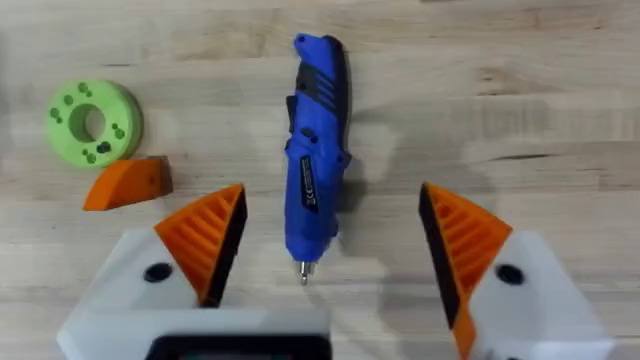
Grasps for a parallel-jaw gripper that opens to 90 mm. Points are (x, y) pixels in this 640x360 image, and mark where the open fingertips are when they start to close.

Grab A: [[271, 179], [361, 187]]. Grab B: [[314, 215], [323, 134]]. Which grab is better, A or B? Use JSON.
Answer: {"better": "A", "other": "too_narrow"}

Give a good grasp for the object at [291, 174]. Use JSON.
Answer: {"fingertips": [[277, 149], [362, 149]]}

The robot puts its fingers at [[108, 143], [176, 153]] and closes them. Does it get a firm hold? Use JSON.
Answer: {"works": false, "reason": "misses"}

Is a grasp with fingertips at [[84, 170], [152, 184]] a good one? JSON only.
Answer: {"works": true}

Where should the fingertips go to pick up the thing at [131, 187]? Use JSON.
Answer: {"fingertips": [[114, 226], [119, 147]]}

